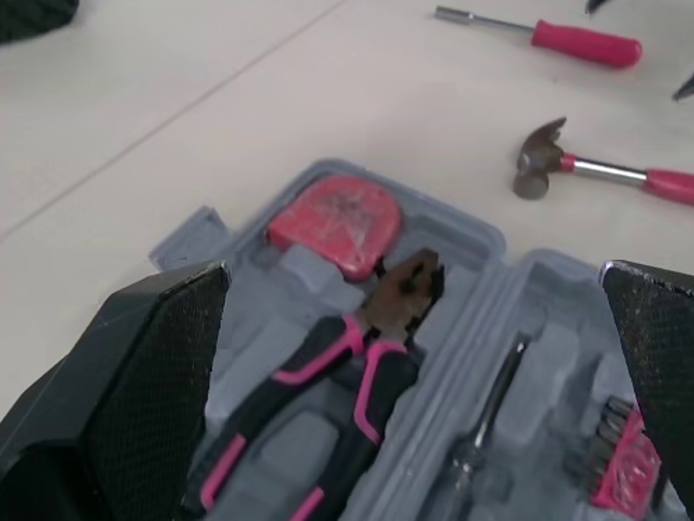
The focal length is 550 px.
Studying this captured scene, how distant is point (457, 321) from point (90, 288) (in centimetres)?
18.1

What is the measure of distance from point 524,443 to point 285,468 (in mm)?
95

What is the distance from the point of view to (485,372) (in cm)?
23.4

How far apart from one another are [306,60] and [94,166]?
17.9 centimetres

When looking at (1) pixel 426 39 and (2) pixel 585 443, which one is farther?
(1) pixel 426 39

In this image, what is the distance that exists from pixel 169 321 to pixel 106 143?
316mm

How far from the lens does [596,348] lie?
0.252 metres

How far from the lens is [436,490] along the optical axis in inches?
8.15

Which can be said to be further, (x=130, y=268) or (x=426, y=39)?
(x=426, y=39)

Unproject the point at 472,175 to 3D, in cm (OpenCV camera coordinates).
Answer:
(8.0, -5.4, 33.9)

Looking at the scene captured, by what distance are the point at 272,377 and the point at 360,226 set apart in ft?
0.298

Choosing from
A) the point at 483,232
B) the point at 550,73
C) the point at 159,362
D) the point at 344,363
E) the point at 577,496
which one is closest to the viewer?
the point at 159,362

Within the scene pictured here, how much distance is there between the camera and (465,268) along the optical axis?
27.7 centimetres

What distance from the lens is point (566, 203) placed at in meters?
0.325

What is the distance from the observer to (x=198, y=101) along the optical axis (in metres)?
0.382

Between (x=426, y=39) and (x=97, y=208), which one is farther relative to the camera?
(x=426, y=39)

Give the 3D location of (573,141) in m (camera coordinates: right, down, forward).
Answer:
(0.156, -0.082, 0.364)

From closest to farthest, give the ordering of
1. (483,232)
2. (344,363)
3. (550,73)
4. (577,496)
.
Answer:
(577,496)
(344,363)
(483,232)
(550,73)

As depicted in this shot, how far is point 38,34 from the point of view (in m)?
0.425

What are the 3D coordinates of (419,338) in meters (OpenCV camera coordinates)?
(0.033, 0.035, 0.247)

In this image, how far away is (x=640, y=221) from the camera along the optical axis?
31.7 centimetres

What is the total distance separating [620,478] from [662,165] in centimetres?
23.3

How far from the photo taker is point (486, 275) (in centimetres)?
26.6
